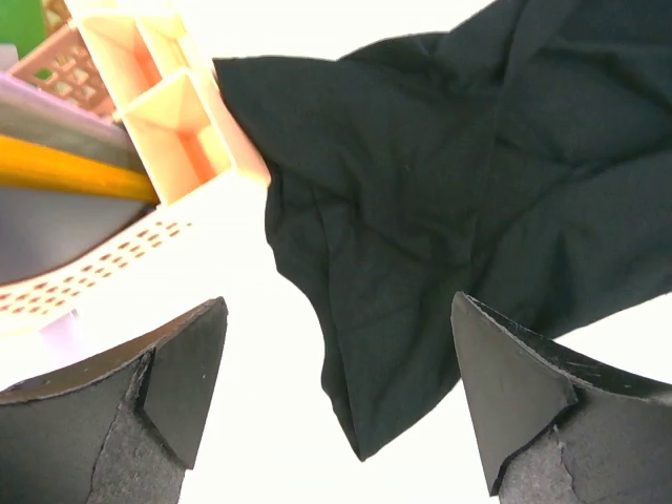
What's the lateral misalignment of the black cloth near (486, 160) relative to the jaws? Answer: Right: 11 centimeters.
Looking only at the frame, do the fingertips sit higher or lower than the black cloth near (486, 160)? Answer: Lower.
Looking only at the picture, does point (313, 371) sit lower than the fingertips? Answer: Yes.
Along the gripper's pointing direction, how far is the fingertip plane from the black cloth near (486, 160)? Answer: 17 centimeters.
